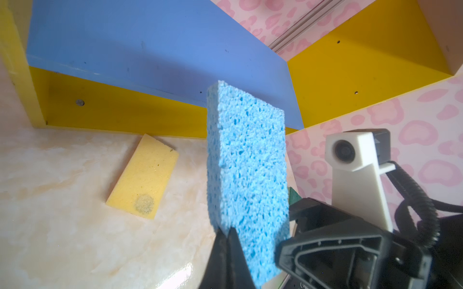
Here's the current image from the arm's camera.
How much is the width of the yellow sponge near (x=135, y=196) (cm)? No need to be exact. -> 7 cm
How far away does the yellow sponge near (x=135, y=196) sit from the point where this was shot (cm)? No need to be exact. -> 24 cm
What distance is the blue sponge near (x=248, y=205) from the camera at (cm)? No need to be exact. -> 10 cm
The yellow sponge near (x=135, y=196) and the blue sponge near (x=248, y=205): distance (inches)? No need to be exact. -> 8 in
